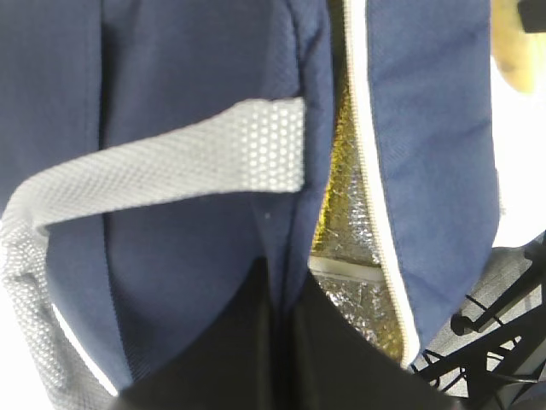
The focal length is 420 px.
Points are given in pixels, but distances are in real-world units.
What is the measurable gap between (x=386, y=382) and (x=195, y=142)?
7.1 centimetres

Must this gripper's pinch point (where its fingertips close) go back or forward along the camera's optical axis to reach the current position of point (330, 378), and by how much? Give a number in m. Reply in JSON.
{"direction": "back", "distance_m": 0.058}

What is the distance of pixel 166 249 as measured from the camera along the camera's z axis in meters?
0.132

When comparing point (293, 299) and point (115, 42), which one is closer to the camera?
point (293, 299)

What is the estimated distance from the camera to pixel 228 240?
0.412 feet

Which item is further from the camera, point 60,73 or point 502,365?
point 502,365

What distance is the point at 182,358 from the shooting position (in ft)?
0.226

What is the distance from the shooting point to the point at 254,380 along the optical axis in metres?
0.061

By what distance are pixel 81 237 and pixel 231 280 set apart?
2.16 inches

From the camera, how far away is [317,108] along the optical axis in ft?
0.338

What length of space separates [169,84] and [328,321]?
0.252 ft

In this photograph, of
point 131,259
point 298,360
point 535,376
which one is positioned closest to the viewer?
point 298,360

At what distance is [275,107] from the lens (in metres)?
0.101

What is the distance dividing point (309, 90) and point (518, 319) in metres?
0.520

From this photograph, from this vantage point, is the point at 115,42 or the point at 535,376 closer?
the point at 115,42

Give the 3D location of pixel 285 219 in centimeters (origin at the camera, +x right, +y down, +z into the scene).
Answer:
(0.3, 0.7, 10.7)

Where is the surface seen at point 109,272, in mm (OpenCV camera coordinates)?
(-54, 27, 141)

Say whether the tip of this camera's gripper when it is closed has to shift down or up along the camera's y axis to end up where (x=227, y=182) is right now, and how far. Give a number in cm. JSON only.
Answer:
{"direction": "up", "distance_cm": 3.4}

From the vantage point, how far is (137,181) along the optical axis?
116 millimetres

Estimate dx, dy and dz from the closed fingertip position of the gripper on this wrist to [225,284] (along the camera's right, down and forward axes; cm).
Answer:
(-1.7, -0.3, 0.8)

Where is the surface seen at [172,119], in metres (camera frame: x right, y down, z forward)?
(-0.028, -0.020, 0.119)

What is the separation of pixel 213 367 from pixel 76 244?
0.097 meters

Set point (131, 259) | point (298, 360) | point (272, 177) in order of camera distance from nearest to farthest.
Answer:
point (298, 360) → point (272, 177) → point (131, 259)

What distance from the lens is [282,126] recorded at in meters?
0.102

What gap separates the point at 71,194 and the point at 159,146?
3.6 centimetres

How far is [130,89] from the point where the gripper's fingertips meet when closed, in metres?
0.076

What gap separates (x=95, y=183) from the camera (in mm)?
122
